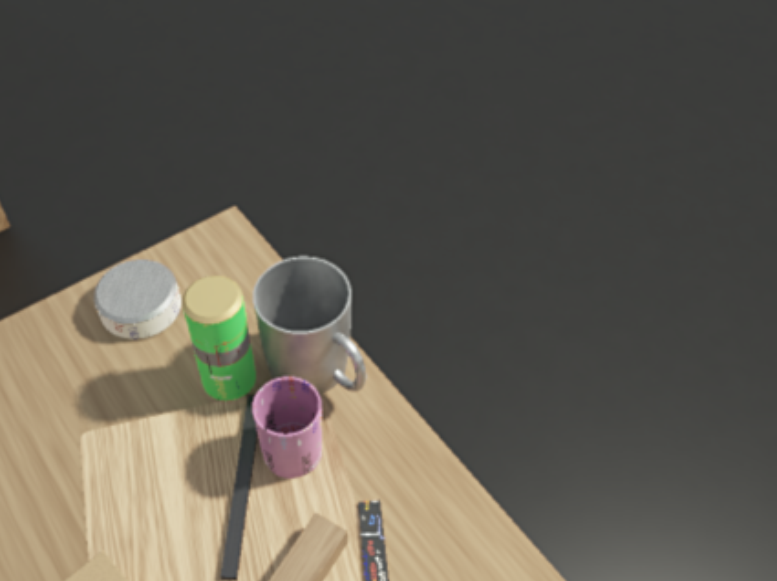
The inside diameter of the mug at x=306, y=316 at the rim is 8.5 centimetres.
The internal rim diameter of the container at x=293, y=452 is 5.5 centimetres.
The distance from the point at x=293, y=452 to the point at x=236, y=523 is 8.1 centimetres.
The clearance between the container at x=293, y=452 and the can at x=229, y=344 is 4.7 centimetres.
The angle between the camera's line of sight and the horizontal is 51 deg.
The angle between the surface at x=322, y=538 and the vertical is 90 deg.
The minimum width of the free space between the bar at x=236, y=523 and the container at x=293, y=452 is 0.7 centimetres.
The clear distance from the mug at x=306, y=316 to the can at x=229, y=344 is 0.9 centimetres.
